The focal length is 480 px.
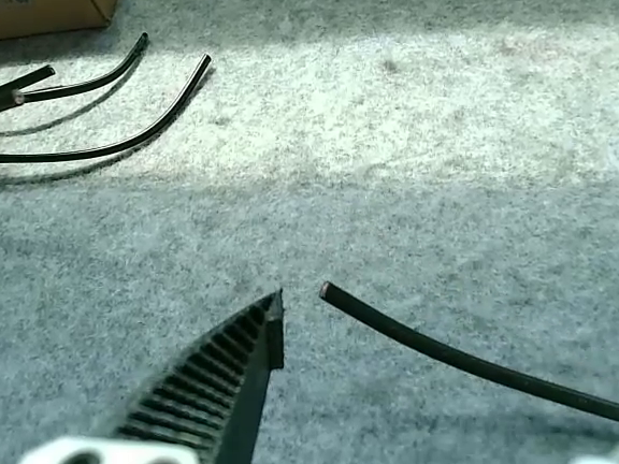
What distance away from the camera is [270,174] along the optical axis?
211 millimetres

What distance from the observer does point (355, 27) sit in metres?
0.244

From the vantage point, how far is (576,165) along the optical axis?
18.9cm

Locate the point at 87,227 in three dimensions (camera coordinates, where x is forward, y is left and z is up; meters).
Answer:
(0.214, 0.097, 0.002)

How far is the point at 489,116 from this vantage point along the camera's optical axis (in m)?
0.206

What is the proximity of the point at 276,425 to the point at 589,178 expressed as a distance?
0.147 m

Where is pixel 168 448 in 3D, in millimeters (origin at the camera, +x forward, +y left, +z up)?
(76, 22, -34)

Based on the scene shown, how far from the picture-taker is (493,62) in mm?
219

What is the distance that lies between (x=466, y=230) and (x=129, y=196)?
0.477 ft

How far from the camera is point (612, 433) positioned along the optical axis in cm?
14.7

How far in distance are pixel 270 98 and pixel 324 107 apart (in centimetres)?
2.7

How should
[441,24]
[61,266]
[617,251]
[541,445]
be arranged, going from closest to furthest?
[541,445] → [617,251] → [61,266] → [441,24]

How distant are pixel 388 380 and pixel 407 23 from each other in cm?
17.2

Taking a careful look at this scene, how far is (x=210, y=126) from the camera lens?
0.229 meters

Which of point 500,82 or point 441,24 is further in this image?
point 441,24

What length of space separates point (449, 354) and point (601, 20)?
175 millimetres

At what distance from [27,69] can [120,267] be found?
0.148 m

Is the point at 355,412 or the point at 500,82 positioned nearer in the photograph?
the point at 355,412

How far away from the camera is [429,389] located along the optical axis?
16.1cm

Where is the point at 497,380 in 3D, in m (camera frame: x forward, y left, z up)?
(0.154, -0.059, -0.047)

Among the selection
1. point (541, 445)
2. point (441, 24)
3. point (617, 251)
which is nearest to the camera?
point (541, 445)

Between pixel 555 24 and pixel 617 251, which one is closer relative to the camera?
pixel 617 251

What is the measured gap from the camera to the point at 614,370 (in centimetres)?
15.5
